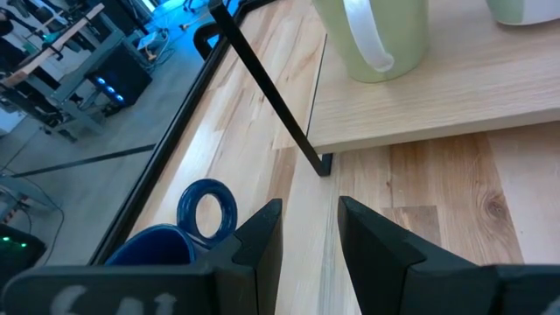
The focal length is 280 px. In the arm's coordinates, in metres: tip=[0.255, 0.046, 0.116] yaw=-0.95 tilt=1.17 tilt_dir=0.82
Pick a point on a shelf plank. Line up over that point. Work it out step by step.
Shelf plank: pixel (481, 86)
Spot straight below the gripper: (377, 309)
Gap right in the image ≈ 0.118 m
Gap up in the image ≈ 0.125 m
Image right, in the arm's axes = (cos(yaw), sin(yaw)) = (cos(-0.95), sin(-0.95)) = (0.582, -0.813)
Image up, in the arm's axes = (-sin(yaw), cos(yaw)) = (0.813, 0.582)
Move = gap right × image right + gap up × image up = 0.118 × (0.582, -0.813) + 0.125 × (0.813, 0.582) = (0.170, -0.023) m
New position = tip + move = (0.255, 0.046) + (0.170, -0.023) = (0.425, 0.023) m
Distance to move = √(0.170² + (-0.023)²) = 0.172 m
Lined up to begin with (within 0.02 m)? 0.172 ≥ 0.02, so no
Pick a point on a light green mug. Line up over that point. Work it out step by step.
Light green mug: pixel (383, 52)
Spot straight below the gripper: (377, 309)
Gap right in the image ≈ 0.056 m
Gap up in the image ≈ 0.132 m
Image right, in the arm's axes = (cos(yaw), sin(yaw)) = (cos(-0.95), sin(-0.95)) = (0.582, -0.813)
Image up, in the arm's axes = (-sin(yaw), cos(yaw)) = (0.813, 0.582)
Move = gap right × image right + gap up × image up = 0.056 × (0.582, -0.813) + 0.132 × (0.813, 0.582) = (0.140, 0.031) m
New position = tip + move = (0.255, 0.046) + (0.140, 0.031) = (0.395, 0.077) m
Distance to move = √(0.140² + 0.031²) = 0.143 m
Lined up to begin with (within 0.02 m)? 0.143 ≥ 0.02, so no
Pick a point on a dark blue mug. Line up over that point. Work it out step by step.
Dark blue mug: pixel (170, 244)
Spot straight below the gripper: (377, 309)
Gap right in the image ≈ -0.131 m
Gap up in the image ≈ 0.042 m
Image right, in the arm's axes = (cos(yaw), sin(yaw)) = (cos(-0.95), sin(-0.95)) = (0.582, -0.813)
Image up, in the arm's axes = (-sin(yaw), cos(yaw)) = (0.813, 0.582)
Move = gap right × image right + gap up × image up = -0.131 × (0.582, -0.813) + 0.042 × (0.813, 0.582) = (-0.042, 0.131) m
New position = tip + move = (0.255, 0.046) + (-0.042, 0.131) = (0.213, 0.177) m
Distance to move = √((-0.042)² + 0.131²) = 0.138 m
Lined up to begin with (within 0.02 m)? 0.138 ≥ 0.02, so no
